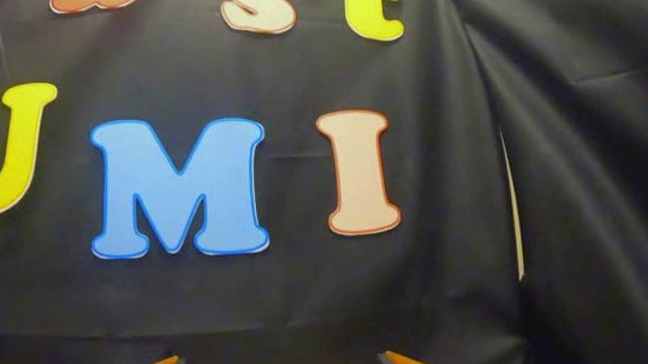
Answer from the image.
In the real scene, pixel (587, 251) and pixel (19, 137) are separated by 48.0 in, point to point.
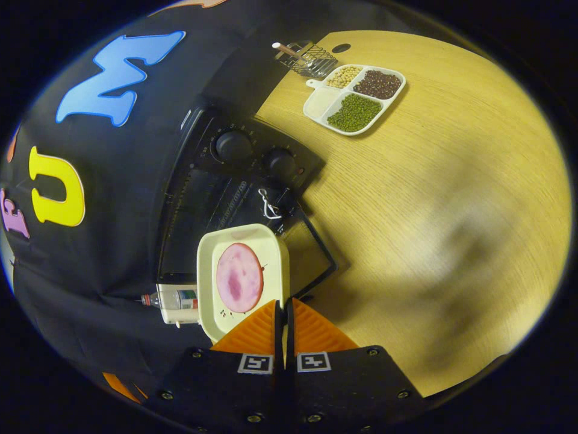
In the real scene, the white tray located at (208, 283) and the black electric oven located at (232, 175) are separated by 5.9 in, point to point.
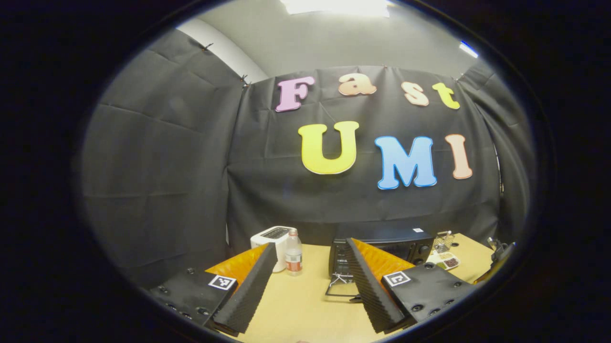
In the real scene, the small bottle located at (293, 255) and the white toaster located at (272, 238) are separated by 4.4 in, point to point.
